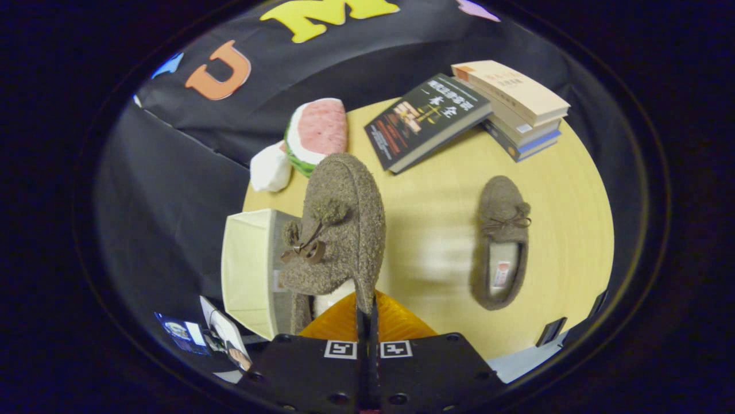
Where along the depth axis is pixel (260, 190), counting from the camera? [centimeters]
Around 48 cm.
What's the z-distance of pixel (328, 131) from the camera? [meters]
Around 0.39 m.
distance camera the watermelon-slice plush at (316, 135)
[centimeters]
Around 38 cm.
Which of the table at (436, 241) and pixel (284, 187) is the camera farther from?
Pixel (284, 187).
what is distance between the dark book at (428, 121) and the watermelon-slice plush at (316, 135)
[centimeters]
Around 25 cm.
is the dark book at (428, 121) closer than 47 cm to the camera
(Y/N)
Y.
